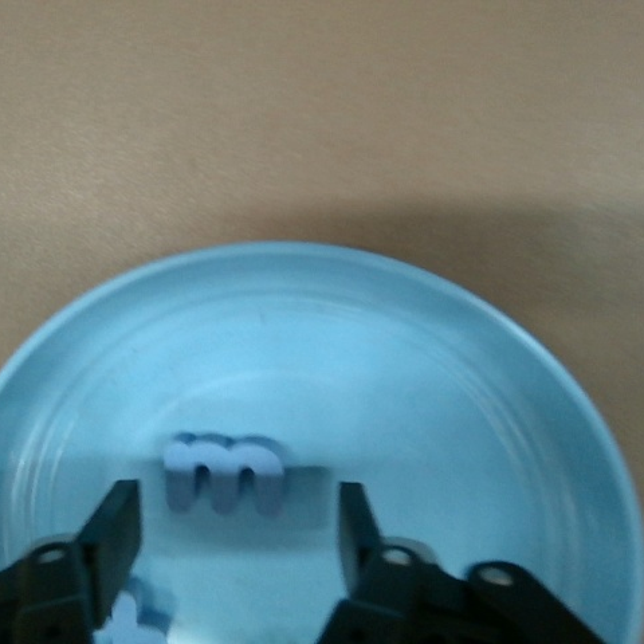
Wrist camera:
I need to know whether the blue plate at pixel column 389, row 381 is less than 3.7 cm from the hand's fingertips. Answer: No.
